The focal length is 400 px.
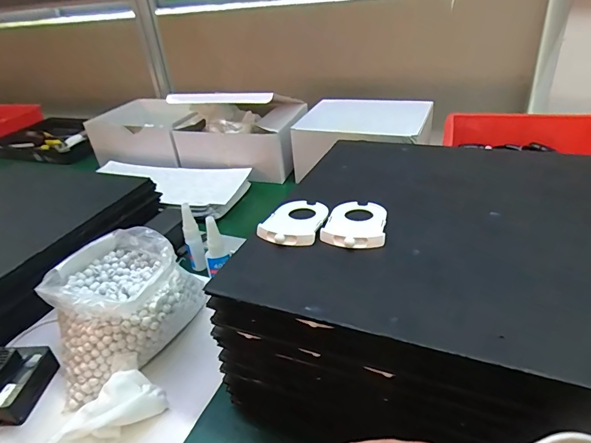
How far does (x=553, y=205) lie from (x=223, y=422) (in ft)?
1.290

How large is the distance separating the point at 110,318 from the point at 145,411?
9.8cm

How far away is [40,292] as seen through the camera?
0.429 metres

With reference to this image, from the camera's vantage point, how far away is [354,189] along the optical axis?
451 millimetres

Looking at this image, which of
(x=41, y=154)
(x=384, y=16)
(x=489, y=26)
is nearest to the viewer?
(x=41, y=154)

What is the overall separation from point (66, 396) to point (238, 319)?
0.764 feet

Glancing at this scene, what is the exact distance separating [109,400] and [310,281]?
0.229m

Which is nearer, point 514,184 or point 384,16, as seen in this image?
point 514,184

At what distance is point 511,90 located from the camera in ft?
4.724

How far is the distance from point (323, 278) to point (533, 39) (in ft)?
4.658

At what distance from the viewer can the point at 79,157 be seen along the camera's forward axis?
3.465 feet

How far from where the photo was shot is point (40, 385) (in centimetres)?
43.0

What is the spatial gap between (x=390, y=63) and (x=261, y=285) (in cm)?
156.5

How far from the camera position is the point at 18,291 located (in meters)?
0.496

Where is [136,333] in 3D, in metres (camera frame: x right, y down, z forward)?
(-0.166, 0.117, 0.413)

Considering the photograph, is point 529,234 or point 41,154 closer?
point 529,234

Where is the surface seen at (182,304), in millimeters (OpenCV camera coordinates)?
(-128, 94, 448)

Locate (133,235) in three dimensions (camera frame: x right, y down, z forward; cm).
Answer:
(-20.5, 1.8, 50.0)

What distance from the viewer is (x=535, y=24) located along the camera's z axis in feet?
4.281

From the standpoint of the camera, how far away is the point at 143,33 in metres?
1.047

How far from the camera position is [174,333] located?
1.536ft

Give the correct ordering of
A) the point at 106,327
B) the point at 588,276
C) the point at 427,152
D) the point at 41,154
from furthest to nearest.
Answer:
the point at 41,154
the point at 427,152
the point at 106,327
the point at 588,276

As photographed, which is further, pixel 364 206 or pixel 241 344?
pixel 364 206
